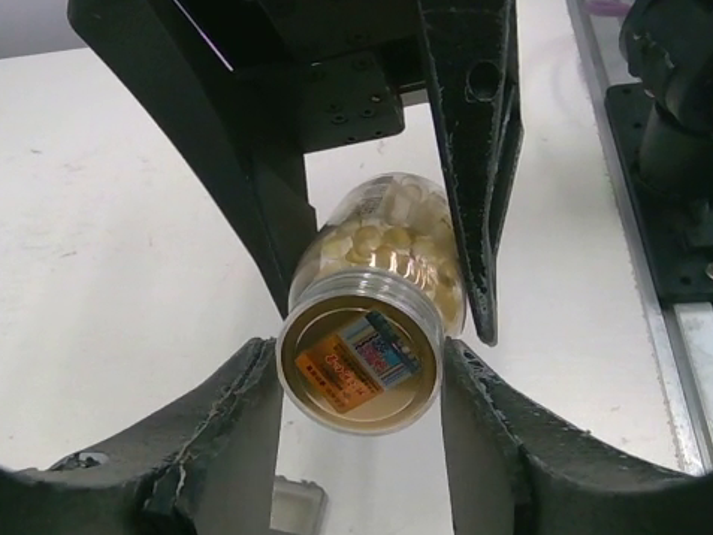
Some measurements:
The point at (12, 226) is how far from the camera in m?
0.497
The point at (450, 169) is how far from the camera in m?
0.152
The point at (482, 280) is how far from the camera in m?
0.165
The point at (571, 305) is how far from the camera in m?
0.361
